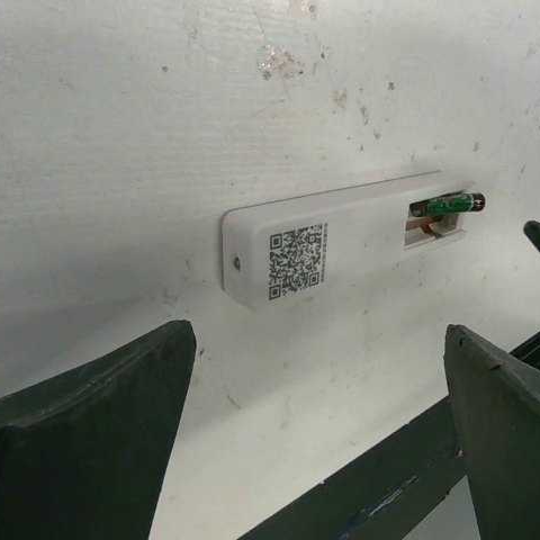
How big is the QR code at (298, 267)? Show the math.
True size ≈ 2.5 cm
Opposite edges: (298, 228), (298, 290)
Apparent size = 290 − 228 = 62 px
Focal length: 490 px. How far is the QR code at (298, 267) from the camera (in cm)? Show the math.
Distance from the camera = focal length × true size ÷ apparent size = 490 × 2.5 ÷ 62 = 19.8 cm
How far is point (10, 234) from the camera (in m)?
0.130
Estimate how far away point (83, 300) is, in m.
0.151
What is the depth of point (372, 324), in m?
0.273
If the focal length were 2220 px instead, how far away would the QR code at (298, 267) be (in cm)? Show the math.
Distance from the camera = focal length × true size ÷ apparent size = 2220 × 2.5 ÷ 62 = 89.5 cm
